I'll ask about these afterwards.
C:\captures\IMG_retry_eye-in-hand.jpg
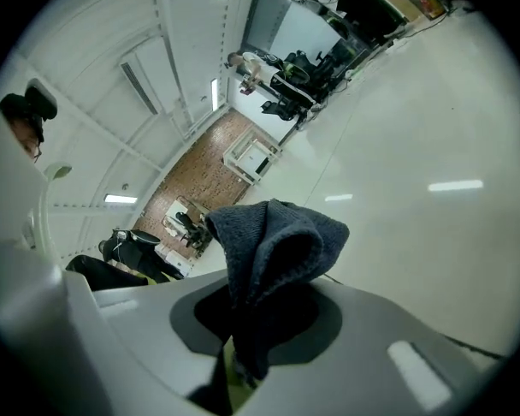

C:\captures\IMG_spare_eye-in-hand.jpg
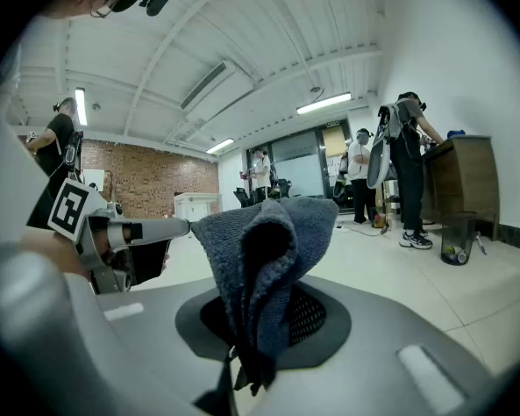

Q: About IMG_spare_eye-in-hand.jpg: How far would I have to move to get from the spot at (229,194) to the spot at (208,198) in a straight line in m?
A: 2.46
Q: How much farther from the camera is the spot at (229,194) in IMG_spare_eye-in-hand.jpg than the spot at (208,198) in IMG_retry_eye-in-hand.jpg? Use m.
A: 0.83
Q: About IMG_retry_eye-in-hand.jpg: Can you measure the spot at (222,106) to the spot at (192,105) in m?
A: 1.48
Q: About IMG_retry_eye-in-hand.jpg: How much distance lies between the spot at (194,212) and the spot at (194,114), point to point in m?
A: 3.01
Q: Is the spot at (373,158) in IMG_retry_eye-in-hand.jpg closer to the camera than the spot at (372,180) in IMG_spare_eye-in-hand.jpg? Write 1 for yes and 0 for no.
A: 1
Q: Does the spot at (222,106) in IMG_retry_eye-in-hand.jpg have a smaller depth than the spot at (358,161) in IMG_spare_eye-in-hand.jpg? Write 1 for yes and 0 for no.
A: 0
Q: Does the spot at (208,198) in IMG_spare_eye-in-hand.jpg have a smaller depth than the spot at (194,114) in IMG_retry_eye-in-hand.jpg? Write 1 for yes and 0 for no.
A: 1
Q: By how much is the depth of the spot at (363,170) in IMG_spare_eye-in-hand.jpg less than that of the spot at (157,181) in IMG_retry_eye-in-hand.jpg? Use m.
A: 1.94
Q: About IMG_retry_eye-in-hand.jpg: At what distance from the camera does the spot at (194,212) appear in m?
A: 3.74
